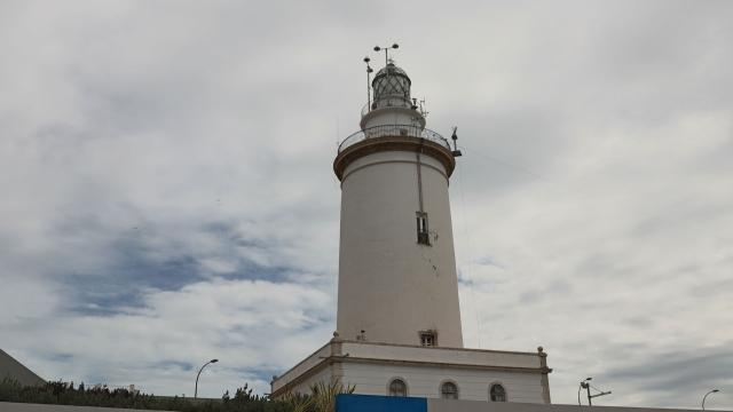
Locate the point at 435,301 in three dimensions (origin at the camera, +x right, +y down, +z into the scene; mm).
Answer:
(2856, 3942, 29156)

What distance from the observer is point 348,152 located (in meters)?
32.5

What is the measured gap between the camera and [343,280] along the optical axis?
101 feet

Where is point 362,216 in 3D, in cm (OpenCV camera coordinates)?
(-18, 48, 3105)

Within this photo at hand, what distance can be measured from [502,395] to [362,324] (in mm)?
6147

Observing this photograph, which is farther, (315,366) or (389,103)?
(389,103)

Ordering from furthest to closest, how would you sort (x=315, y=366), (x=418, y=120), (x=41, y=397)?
(x=418, y=120) → (x=315, y=366) → (x=41, y=397)

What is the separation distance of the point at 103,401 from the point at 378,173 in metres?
17.9

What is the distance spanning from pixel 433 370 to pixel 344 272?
6.56m

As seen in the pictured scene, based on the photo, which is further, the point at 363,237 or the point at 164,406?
the point at 363,237

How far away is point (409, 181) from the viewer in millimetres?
31250

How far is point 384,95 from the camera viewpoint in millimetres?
34812

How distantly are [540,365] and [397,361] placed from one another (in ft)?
19.4

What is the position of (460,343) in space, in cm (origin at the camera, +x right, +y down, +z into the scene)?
(388, 567, 2908)

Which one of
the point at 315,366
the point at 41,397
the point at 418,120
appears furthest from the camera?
the point at 418,120

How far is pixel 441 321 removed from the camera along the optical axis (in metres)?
29.0

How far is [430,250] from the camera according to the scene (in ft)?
98.8

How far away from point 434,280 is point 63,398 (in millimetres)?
16949

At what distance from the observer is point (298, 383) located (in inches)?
1127

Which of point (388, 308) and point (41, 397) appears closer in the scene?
point (41, 397)

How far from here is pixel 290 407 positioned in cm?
1770

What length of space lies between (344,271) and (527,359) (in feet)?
28.1

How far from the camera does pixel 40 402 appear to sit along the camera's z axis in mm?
15258
